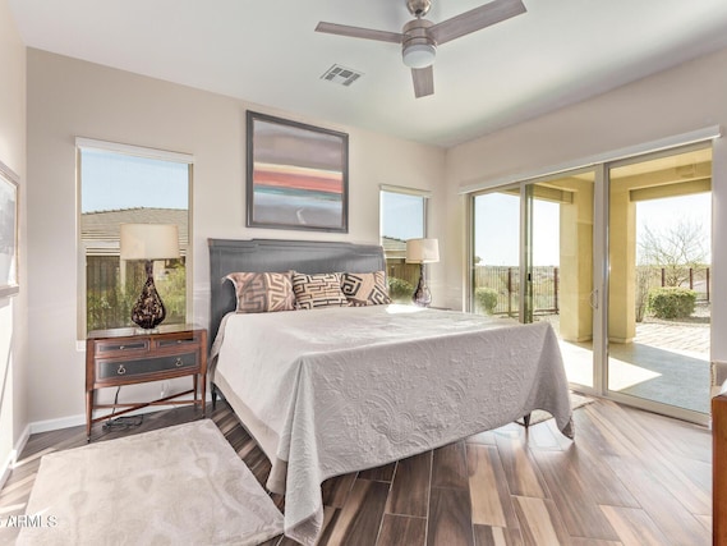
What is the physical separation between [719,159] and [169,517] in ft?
13.7

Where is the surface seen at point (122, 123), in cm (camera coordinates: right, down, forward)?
(-198, -123, 314)

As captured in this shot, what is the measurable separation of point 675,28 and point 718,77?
2.06ft

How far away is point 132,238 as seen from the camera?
2820 millimetres

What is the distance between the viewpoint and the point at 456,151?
5.00 m

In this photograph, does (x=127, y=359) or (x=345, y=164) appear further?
(x=345, y=164)

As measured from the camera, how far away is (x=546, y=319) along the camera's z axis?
13.4 ft

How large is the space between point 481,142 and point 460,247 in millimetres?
1355

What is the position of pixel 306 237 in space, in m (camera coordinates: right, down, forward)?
(-0.61, -0.39, 4.05)

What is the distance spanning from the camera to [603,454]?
7.75 feet

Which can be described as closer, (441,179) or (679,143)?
(679,143)

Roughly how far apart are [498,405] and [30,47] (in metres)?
4.18

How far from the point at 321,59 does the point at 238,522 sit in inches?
121

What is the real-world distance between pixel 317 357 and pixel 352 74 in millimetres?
2504

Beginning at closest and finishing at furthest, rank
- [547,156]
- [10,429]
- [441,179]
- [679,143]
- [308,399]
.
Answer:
[308,399], [10,429], [679,143], [547,156], [441,179]

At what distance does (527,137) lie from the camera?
4062 millimetres

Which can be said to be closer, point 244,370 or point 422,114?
point 244,370

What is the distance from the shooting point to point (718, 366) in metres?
1.75

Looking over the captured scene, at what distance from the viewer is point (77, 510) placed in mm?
1859

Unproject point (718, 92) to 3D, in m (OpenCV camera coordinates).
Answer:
(2.64, -1.34, 2.68)

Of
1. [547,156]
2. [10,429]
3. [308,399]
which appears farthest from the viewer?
[547,156]

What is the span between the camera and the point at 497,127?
4.29 m

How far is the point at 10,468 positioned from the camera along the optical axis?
7.57 feet
